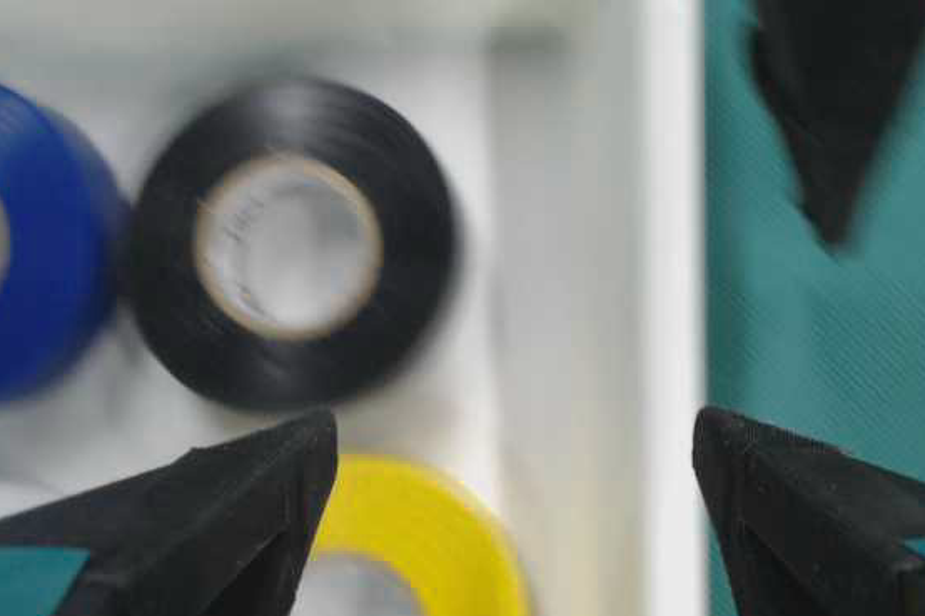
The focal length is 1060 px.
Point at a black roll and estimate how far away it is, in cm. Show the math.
Pixel: (291, 242)
Endpoints: (216, 397), (366, 96)
Apparent span = √((366 - 216)² + (397 - 96)²) = 336 px
True span ≈ 6.7 cm
Depth = focal length · true span / apparent span = 1060 · 6.7 / 336 = 21.1 cm
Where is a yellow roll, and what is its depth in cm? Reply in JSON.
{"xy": [398, 610], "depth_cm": 22.9}
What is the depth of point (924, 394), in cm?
21.8
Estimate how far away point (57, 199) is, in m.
0.219
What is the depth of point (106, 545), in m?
0.100
